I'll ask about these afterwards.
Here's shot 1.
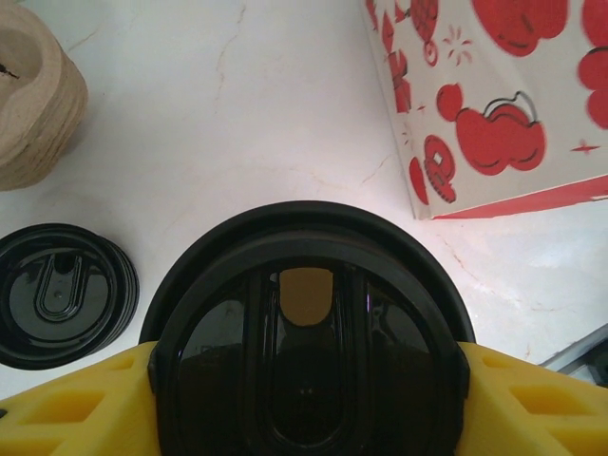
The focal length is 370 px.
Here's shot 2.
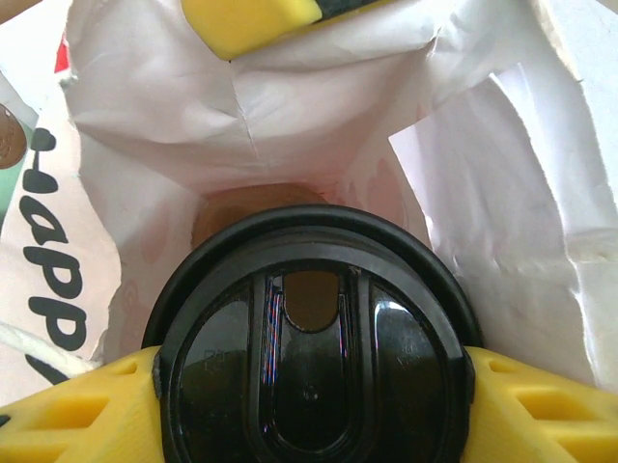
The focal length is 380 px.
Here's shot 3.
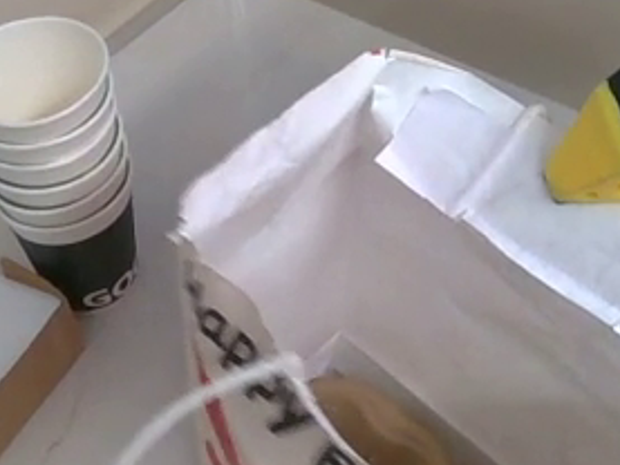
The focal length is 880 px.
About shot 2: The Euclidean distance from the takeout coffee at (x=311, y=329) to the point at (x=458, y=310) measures four centimetres.
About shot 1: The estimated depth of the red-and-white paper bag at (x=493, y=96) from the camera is twenty centimetres.
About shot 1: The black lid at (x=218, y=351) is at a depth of nine centimetres.
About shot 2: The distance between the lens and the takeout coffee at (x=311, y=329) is nine centimetres.
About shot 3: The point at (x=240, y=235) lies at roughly thirty-four centimetres from the camera.
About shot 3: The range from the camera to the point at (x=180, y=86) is seventy-three centimetres.
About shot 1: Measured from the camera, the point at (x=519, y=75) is eighteen centimetres away.
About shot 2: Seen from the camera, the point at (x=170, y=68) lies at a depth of ten centimetres.
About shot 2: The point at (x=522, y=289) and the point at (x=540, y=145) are three centimetres apart.
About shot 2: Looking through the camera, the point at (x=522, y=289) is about eight centimetres away.
